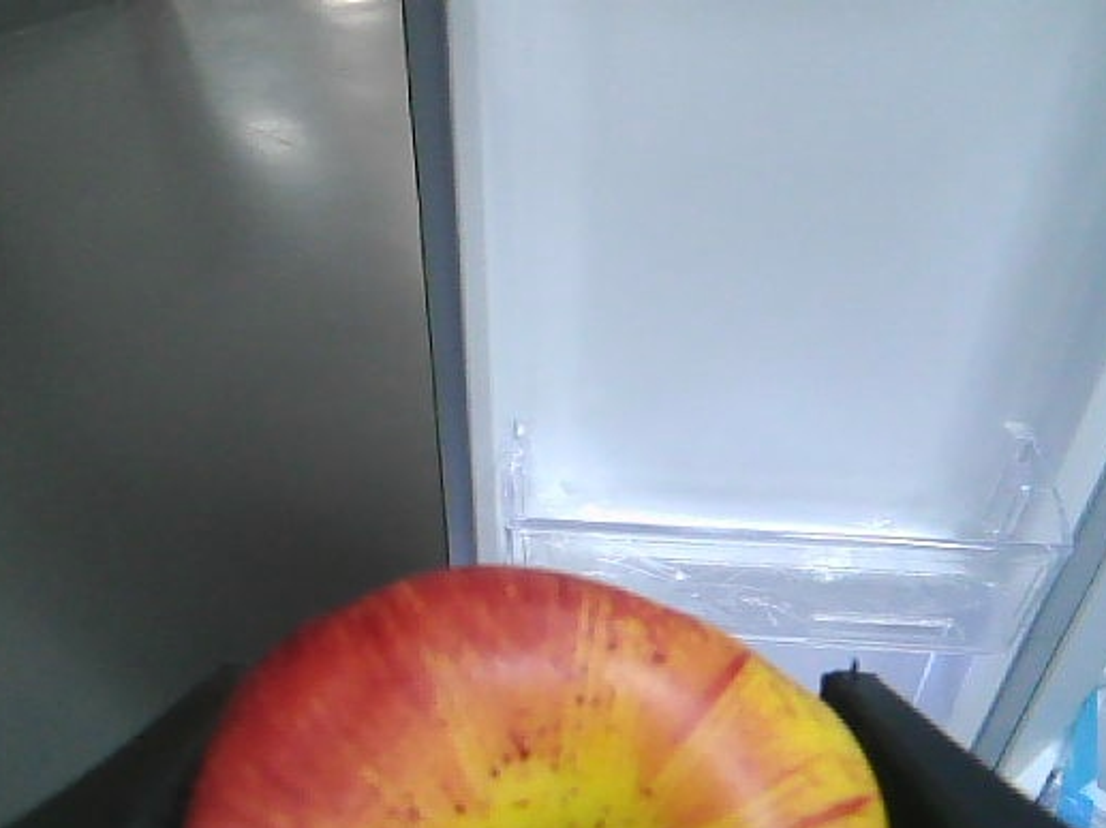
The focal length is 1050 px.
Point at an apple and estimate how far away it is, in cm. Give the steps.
Pixel: (508, 796)
Edge pixels: (193, 796), (878, 796)
Apparent span = 878 - 193 = 685 px
Real span ≈ 5.9 cm
Distance = focal length × real span / apparent span = 1050 × 5.9 / 685 = 9.0 cm
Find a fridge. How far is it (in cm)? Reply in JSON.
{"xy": [837, 347], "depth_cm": 53.2}
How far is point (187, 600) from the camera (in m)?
1.51
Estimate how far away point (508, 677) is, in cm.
9.1
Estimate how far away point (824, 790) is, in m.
0.09
